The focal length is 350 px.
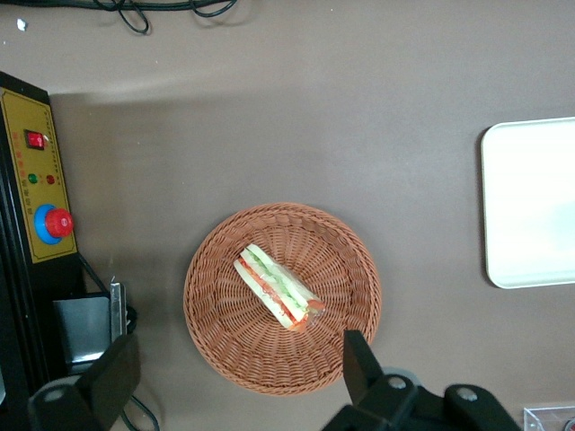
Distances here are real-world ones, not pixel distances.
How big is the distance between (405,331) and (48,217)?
55.3 cm

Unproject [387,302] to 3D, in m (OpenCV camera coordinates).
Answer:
(0.158, 0.134, 0.566)

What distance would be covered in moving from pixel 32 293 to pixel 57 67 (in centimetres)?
34.0

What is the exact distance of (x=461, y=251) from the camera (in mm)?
561

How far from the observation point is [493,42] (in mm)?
539

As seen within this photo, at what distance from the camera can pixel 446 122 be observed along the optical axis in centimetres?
54.9

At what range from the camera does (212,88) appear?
54.1 centimetres

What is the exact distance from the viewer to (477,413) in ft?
0.294

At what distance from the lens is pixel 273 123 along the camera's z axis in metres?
0.552

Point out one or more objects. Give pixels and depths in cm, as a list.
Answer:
- sandwich (278, 287): 48.2 cm
- tray (529, 203): 55.6 cm

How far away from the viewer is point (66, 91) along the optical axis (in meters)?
0.531

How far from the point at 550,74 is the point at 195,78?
0.554 metres

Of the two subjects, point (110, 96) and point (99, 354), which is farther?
point (110, 96)

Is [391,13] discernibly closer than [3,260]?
No

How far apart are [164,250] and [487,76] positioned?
58.2cm

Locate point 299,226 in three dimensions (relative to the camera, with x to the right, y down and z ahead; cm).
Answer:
(1.5, 1.0, 55.1)

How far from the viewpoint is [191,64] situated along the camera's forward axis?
536 millimetres

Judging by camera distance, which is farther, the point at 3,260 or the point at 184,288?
the point at 184,288
